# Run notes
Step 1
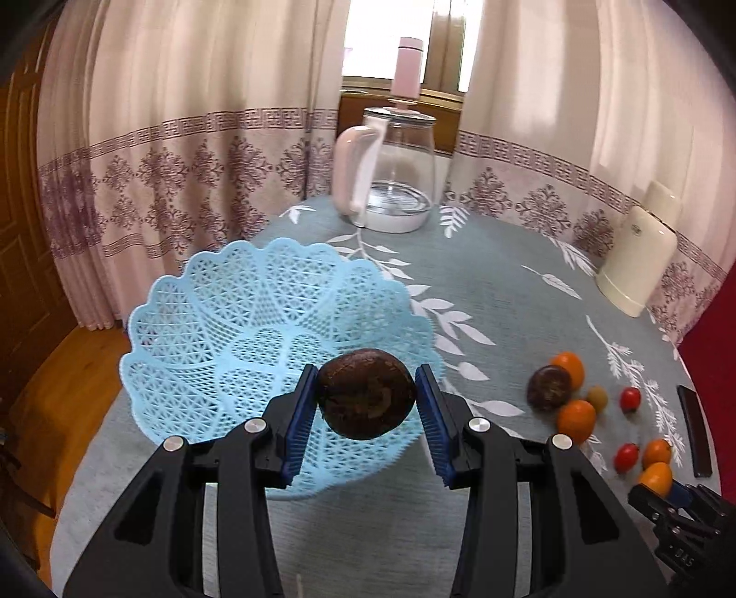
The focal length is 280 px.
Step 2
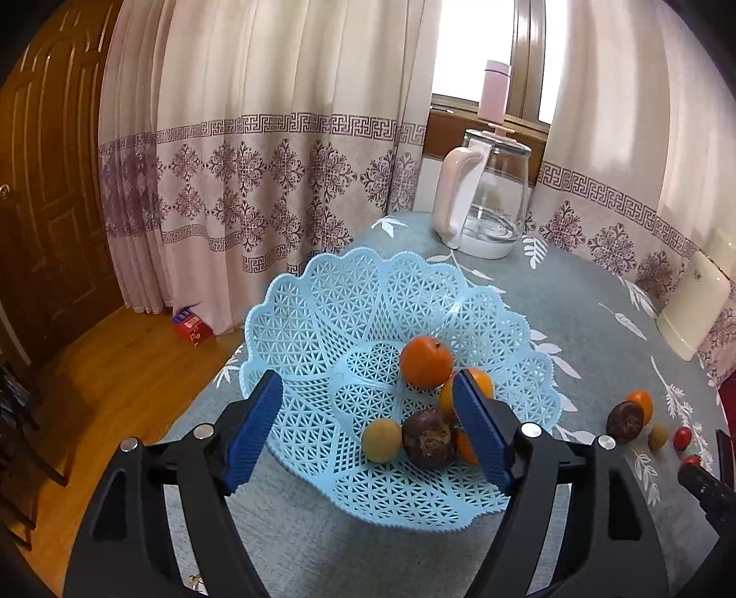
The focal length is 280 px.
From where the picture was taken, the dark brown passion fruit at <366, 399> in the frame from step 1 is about 10.6 cm away.
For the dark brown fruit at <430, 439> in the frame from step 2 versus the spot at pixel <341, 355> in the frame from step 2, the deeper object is the spot at pixel <341, 355> in the frame from step 2.
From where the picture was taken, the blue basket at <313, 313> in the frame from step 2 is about 21.4 cm away.
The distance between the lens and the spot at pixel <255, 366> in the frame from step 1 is 20.6 cm.
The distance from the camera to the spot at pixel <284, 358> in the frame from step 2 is 18.0 cm.
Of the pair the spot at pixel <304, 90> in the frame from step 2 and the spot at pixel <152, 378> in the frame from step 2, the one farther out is the spot at pixel <152, 378> in the frame from step 2.
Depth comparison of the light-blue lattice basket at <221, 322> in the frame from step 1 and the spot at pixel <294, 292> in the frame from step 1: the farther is the spot at pixel <294, 292> in the frame from step 1.
